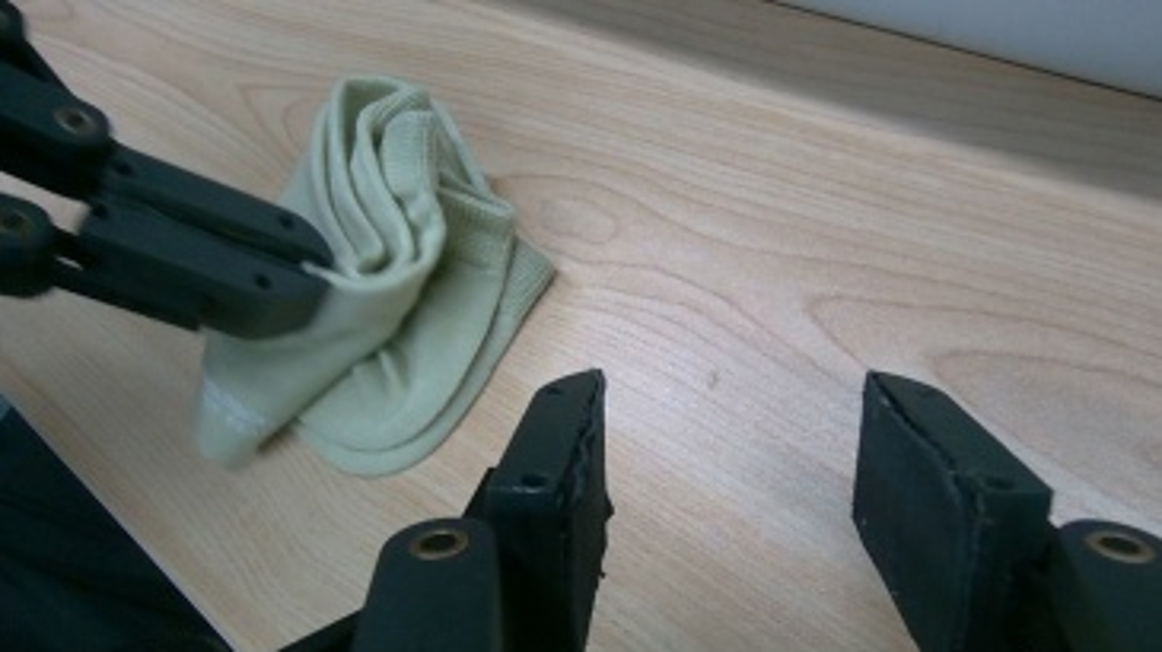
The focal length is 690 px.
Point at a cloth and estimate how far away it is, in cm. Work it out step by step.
Location: (374, 376)
Edges: (310, 443), (464, 140)
Size in the image = √((464 − 310)² + (443 − 140)²) = 340 px
Real size ≈ 8.7 cm
Depth = focal length × real size / size in the image = 690 × 8.7 / 340 = 17.7 cm
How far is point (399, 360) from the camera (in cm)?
17.4
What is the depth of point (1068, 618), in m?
0.06
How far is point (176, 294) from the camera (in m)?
0.14
